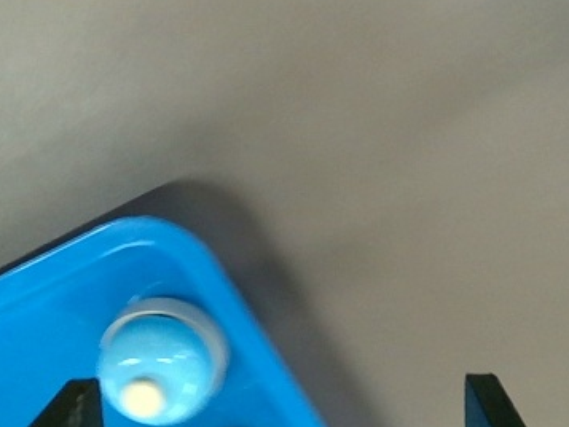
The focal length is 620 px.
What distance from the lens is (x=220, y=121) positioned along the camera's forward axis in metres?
0.29

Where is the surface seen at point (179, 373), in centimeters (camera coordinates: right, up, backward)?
(-4.9, -7.6, -30.4)

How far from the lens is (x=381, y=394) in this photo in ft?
1.11

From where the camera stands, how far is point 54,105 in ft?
0.96

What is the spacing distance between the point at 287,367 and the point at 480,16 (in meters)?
0.20

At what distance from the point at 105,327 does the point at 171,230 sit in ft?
0.31

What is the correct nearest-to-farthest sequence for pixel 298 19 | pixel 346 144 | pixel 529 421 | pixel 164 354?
pixel 298 19
pixel 346 144
pixel 164 354
pixel 529 421

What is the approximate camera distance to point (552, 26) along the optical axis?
248mm

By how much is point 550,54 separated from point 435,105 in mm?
53

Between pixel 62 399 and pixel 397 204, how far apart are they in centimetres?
18.7

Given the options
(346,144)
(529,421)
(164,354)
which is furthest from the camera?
(529,421)

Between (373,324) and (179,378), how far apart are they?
0.10 metres

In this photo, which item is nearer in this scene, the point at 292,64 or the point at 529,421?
the point at 292,64

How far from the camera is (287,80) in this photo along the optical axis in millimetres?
274

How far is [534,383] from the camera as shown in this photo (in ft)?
1.06

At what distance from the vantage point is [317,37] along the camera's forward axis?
26.4 centimetres

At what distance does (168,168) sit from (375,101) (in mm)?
104

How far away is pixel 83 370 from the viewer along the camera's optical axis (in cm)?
35.4

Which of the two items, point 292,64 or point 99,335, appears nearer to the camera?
point 292,64

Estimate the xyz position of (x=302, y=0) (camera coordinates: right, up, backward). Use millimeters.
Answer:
(8, 91, -258)

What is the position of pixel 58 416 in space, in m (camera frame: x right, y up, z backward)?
(-0.047, -0.042, -0.136)

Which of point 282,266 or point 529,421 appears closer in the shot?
point 282,266

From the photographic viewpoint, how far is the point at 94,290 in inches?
13.03
